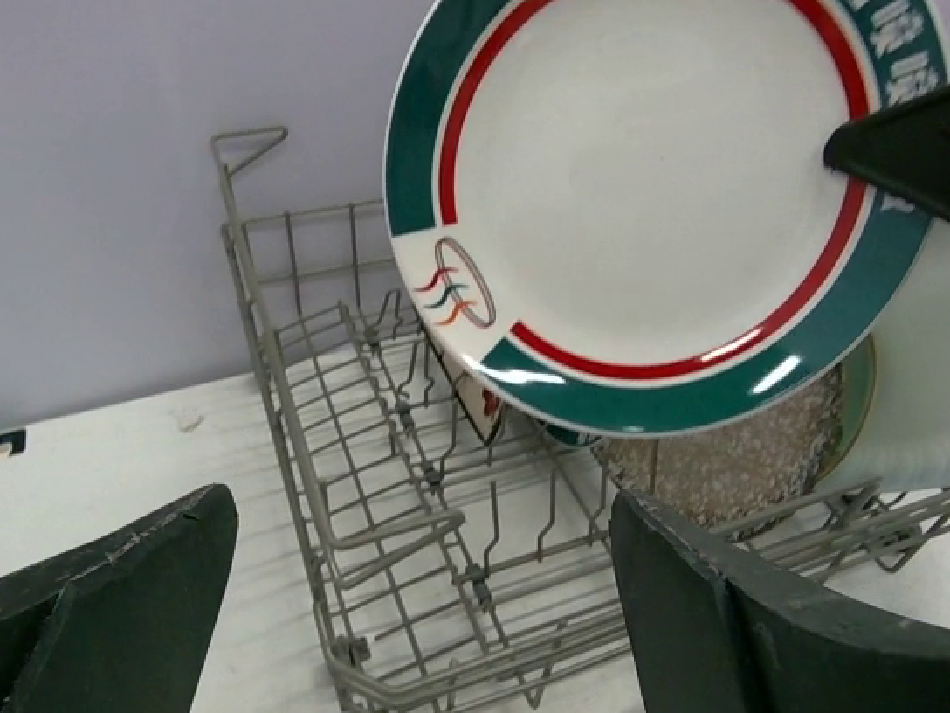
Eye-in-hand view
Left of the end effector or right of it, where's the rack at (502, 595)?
right

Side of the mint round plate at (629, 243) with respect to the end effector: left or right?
right

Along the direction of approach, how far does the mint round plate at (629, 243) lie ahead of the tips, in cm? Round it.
15cm

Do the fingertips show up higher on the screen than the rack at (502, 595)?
yes

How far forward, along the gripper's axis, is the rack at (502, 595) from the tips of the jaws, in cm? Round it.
16cm

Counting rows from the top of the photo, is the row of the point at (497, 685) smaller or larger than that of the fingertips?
larger

